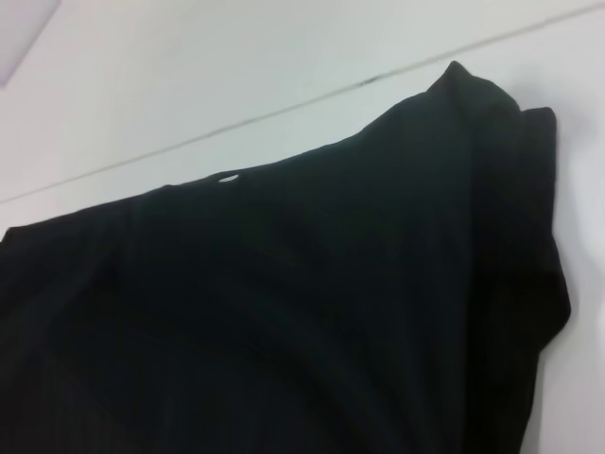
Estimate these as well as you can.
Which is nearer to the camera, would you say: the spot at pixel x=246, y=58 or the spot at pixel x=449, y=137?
spot at pixel x=449, y=137
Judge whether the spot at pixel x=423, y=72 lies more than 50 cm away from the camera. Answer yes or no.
No
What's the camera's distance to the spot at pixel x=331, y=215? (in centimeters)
32.5
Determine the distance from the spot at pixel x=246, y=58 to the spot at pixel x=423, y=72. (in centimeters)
20.4
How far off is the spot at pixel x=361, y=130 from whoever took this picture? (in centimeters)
35.1
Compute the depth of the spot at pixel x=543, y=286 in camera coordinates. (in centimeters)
25.1
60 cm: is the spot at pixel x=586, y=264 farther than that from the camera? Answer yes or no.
No
